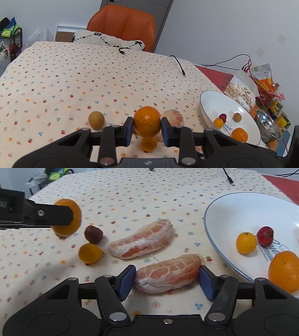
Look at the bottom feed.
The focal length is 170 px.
The peeled citrus segment at (168,277) lies at roughly 0.126 m from the camera.
The picture puts the red fruit at (265,236) at a depth of 0.184 m.
The span of the peeled citrus segment at (168,277) from edge to edge is 0.025 m.
The dark fruit at (93,234) has a depth from the camera of 0.201 m.
The overall length of the peeled citrus segment at (168,277) works out to 0.056 m.
